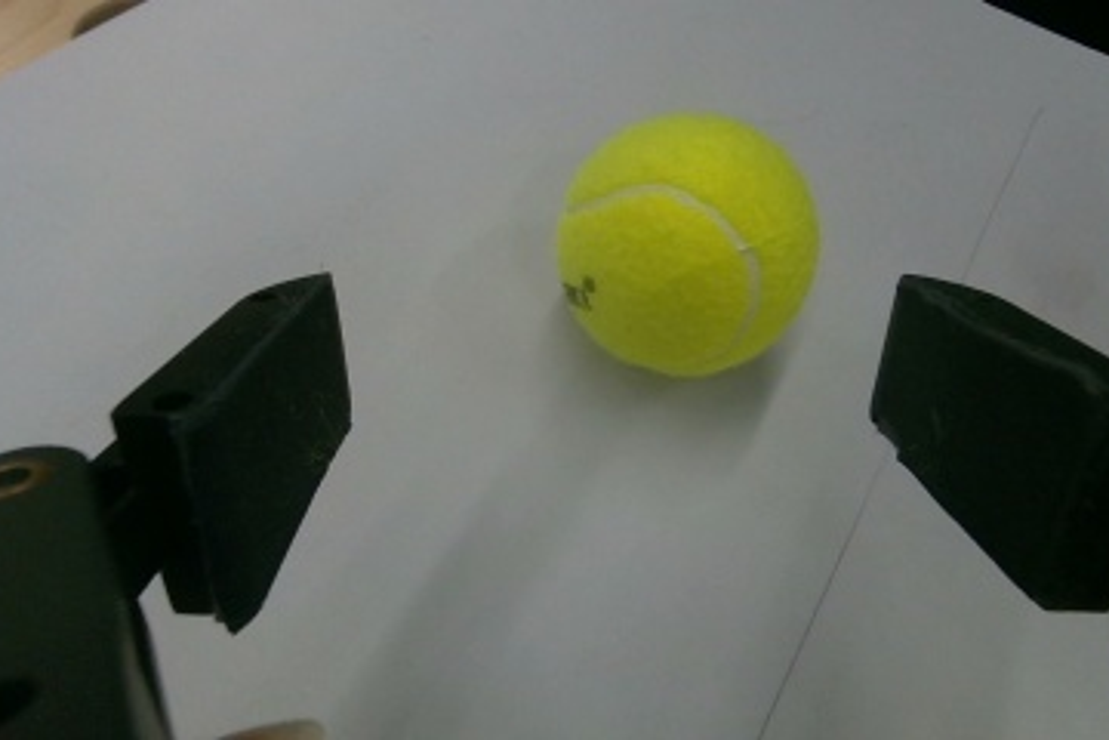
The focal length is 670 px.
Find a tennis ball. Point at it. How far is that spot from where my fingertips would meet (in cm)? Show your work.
Where the fingertips would meet: at (599, 341), depth: about 10.8 cm
Tennis ball: at (691, 229), depth: about 14.4 cm
Ahead = object depth - fingertip depth = 14.4 - 10.8 = 3.6 cm
Right of the fingertips: about 2.2 cm
Down from the fingertips: about -2.6 cm
Total distance = sqrt(ahead^2 + right^2 + down^2) = sqrt(3.6^2 + 2.2^2 + (-2.6)^2) = 5.0 cm
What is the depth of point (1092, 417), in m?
0.068
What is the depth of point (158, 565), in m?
0.072
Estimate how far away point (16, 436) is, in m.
0.165
